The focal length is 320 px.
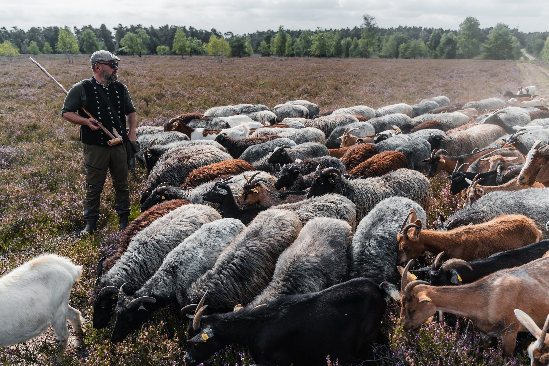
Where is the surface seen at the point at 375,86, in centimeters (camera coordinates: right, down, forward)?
(790, -756, 2494)

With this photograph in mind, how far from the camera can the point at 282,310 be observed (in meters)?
3.49

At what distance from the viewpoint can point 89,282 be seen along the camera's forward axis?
5.02 metres

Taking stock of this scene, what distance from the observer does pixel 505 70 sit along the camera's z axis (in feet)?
119

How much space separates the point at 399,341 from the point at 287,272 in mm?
1470

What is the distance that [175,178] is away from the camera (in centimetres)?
784

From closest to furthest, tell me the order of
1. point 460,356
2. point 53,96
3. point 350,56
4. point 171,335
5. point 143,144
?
point 460,356 → point 171,335 → point 143,144 → point 53,96 → point 350,56

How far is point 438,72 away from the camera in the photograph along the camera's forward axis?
110 ft

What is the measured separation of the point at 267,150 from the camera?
9.38m

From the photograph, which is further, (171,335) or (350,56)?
(350,56)

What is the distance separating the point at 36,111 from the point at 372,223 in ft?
59.0

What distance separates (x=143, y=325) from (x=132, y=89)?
20843mm

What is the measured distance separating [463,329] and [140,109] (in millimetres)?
17258

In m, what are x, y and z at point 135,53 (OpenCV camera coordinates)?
(-30.29, -28.24, 69.25)

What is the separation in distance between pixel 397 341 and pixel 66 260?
4.03m

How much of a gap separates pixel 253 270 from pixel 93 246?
3353 millimetres

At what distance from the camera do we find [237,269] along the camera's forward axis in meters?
4.38

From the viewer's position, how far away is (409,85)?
25.2 metres

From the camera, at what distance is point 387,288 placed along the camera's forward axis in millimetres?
3658

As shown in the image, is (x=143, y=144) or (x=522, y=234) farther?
(x=143, y=144)

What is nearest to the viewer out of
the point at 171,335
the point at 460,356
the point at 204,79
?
the point at 460,356

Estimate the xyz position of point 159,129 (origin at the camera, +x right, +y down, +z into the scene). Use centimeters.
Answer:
(-430, -199, 1195)
